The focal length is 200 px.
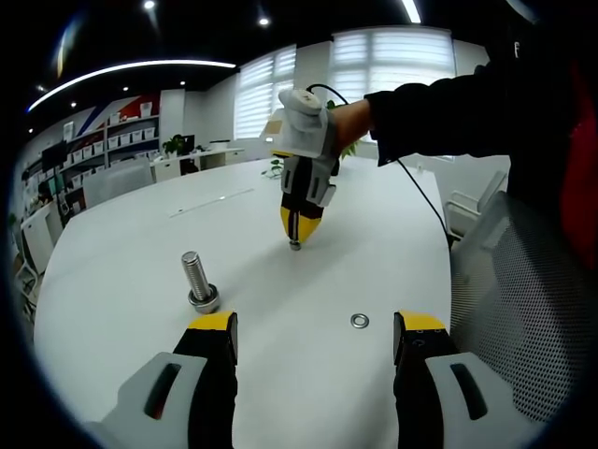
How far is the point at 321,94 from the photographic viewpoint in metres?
2.412

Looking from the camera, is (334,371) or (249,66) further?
(249,66)

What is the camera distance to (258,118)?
11.276 feet

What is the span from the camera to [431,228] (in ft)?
1.338

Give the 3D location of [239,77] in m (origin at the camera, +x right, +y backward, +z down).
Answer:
(-1.664, -3.378, -3.519)

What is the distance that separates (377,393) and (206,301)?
0.182 metres

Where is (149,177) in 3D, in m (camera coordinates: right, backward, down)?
(-0.876, -0.783, -0.279)

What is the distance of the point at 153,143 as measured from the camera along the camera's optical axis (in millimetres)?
3512

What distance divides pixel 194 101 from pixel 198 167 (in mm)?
3081

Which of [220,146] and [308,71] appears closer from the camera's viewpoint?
[308,71]

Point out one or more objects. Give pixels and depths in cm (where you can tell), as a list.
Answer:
- large upright bolt (198, 282): 16.8 cm
- mesh chair (523, 309)

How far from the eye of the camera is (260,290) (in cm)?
22.1

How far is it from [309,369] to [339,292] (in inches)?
4.14

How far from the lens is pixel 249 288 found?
22.3 cm

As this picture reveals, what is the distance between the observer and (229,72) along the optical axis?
3480 mm

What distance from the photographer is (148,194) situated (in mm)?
600

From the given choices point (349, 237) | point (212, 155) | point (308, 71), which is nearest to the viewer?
point (349, 237)

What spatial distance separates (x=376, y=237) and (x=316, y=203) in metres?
0.161
